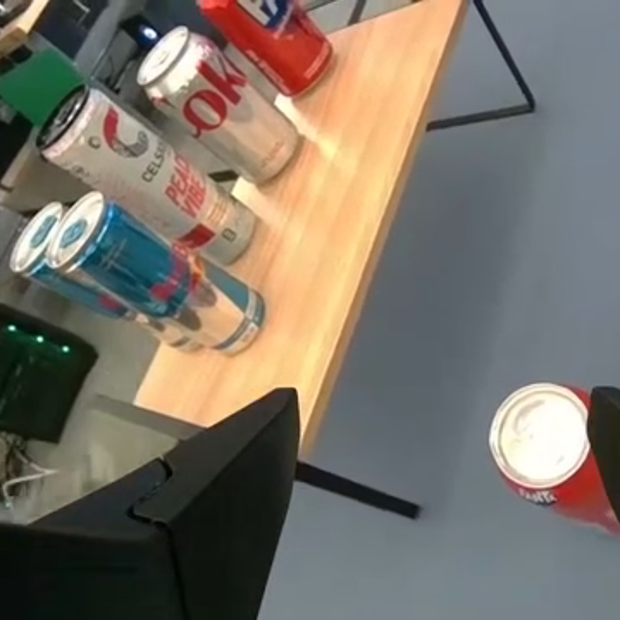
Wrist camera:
Prompt: real length of the slim blue can at (166, 281)? Measure in centimetres. No need to be exact. Tell me briefly.
Response: 13 centimeters end to end.

Prompt: Determine the physical width of the slim blue can at (166, 281). Measure in centimetres. No need to be exact. Tell me briefly.
Response: Somewhere near 4 centimeters.

Prompt: Which one is deeper in the image, the red can at (266, 26) or the slim blue can at (166, 281)? Tell me briefly.
Response: The red can is farther.

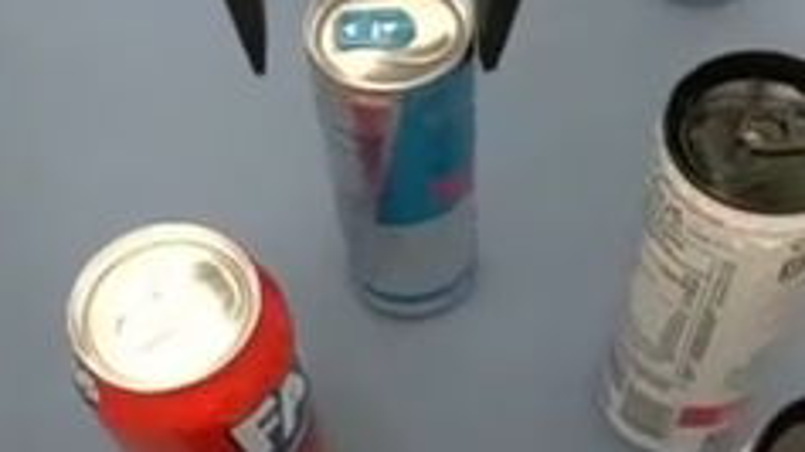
Prompt: Determine the physical width of the silver lid at (164, 297). Measure in centimetres. No need to be exact. Tell me briefly.
Response: Somewhere near 5 centimeters.

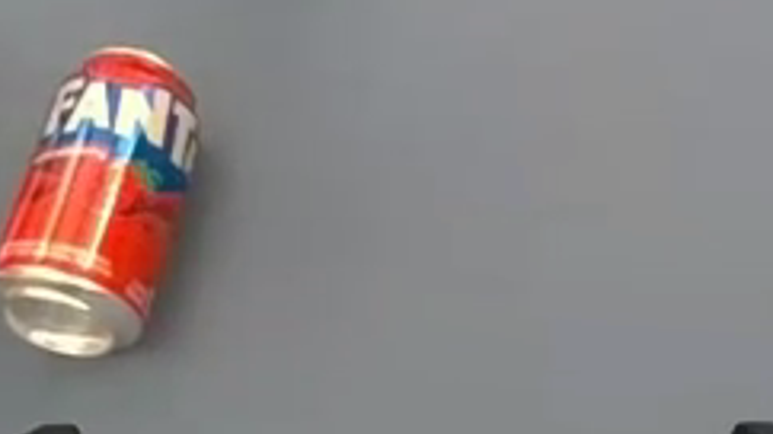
Prompt: Determine the physical width of the red can at (103, 186). Measure in centimetres. No need to be exact. Tell me briefly.
Response: Somewhere near 6 centimeters.

